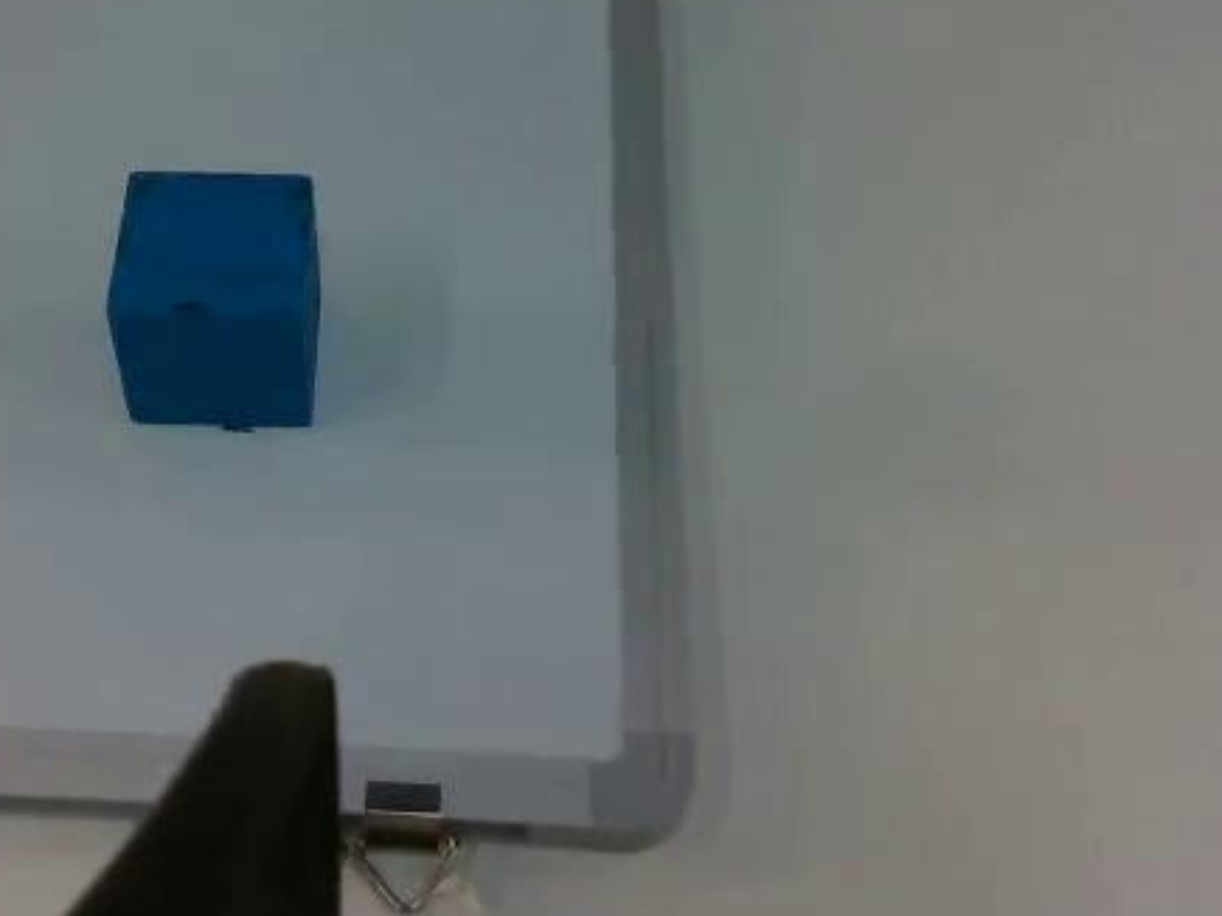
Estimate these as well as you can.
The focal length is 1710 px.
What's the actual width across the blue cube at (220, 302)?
about 5.3 centimeters
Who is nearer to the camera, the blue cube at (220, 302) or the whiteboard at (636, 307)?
the blue cube
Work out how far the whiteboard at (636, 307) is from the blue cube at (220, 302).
about 13.1 centimeters
